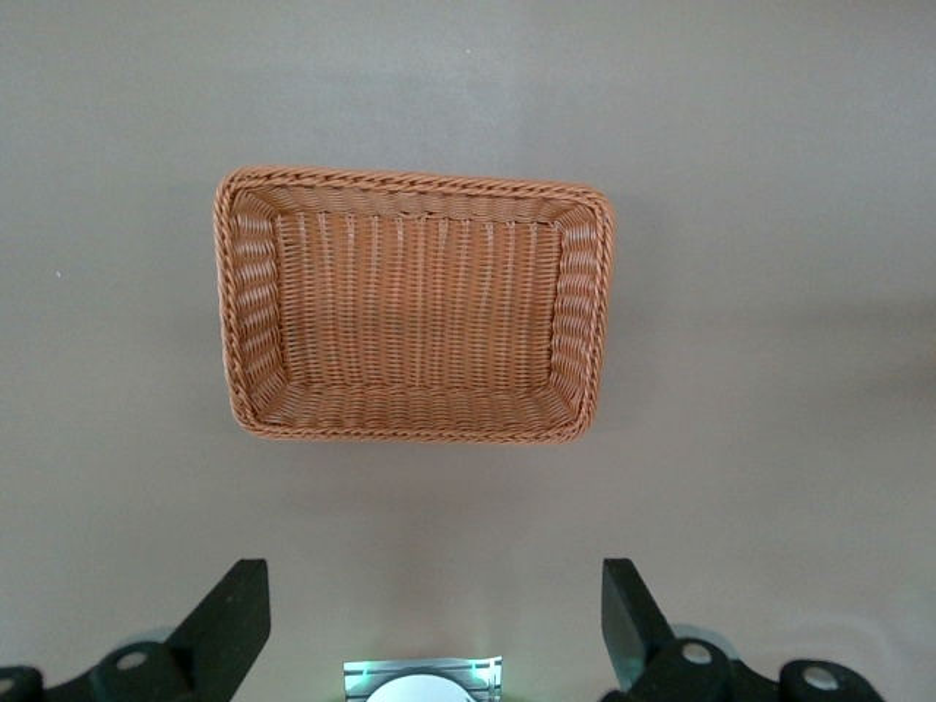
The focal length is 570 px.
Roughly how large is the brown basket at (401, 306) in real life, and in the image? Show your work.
Actual size: about 34.1 cm
Opposite edges: (220, 301), (605, 309)
Size in pixels = sqrt((605 - 220)^2 + (309 - 301)^2) = 385 px
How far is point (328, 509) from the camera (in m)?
0.622
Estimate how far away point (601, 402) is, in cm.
61.2
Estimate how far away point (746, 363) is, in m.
0.612
